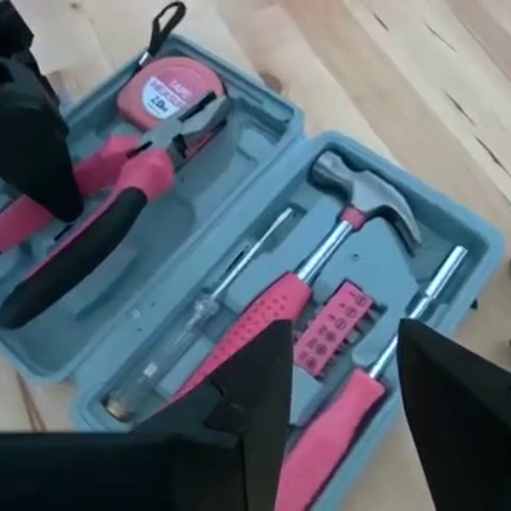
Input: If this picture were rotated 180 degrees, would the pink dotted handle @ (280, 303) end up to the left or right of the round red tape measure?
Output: Left
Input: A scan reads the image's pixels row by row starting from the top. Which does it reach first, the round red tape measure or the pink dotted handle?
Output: The round red tape measure
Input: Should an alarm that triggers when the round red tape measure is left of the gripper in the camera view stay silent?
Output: No
